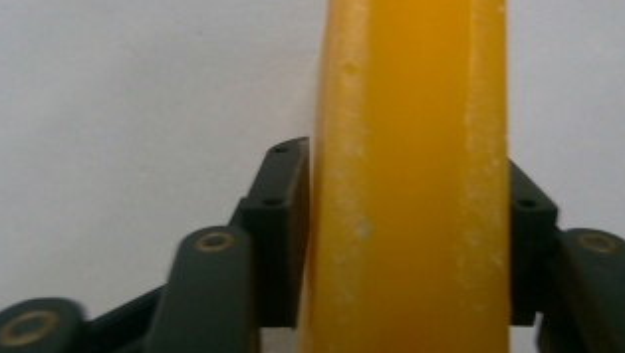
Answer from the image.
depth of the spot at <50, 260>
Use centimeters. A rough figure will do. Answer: ~13 centimeters
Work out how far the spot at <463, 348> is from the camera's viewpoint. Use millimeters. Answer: ~64 millimeters
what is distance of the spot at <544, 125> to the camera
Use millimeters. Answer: ~138 millimeters
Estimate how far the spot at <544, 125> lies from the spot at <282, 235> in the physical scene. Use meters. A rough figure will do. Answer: ~0.10 meters
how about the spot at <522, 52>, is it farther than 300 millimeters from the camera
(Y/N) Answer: N
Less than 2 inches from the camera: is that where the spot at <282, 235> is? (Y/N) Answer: N
